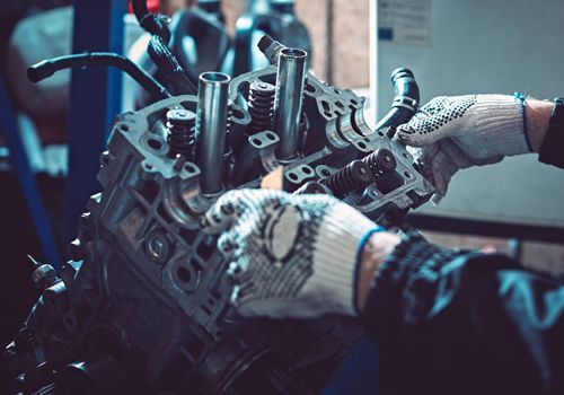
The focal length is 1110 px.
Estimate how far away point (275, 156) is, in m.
1.235
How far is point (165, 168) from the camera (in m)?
1.112
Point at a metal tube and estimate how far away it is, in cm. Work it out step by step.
Pixel: (211, 129)
Endpoints: (209, 193), (213, 72)
Span in the image = sqrt((213 - 209)**2 + (193 - 72)**2) = 121 px
True span ~ 12.3 cm
Depth = focal length * true span / span in the image = 1110 * 12.3 / 121 = 112.8 cm
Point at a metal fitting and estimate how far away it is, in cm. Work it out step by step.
Pixel: (289, 101)
Endpoints: (285, 159), (292, 49)
Span in the image = sqrt((292 - 285)**2 + (159 - 49)**2) = 110 px
True span ~ 12.1 cm
Depth = focal length * true span / span in the image = 1110 * 12.1 / 110 = 122.1 cm
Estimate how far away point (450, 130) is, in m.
1.371
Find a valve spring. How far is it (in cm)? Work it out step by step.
Pixel: (261, 106)
Endpoints: (258, 132), (262, 81)
Span in the image = sqrt((262 - 258)**2 + (132 - 81)**2) = 51 px
True span ~ 5.6 cm
Depth = focal length * true span / span in the image = 1110 * 5.6 / 51 = 121.9 cm
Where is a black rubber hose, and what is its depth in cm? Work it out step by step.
Pixel: (97, 61)
Endpoints: (27, 69), (167, 90)
Span in the image = sqrt((167 - 27)**2 + (90 - 69)**2) = 142 px
True span ~ 16.3 cm
Depth = focal length * true span / span in the image = 1110 * 16.3 / 142 = 127.4 cm
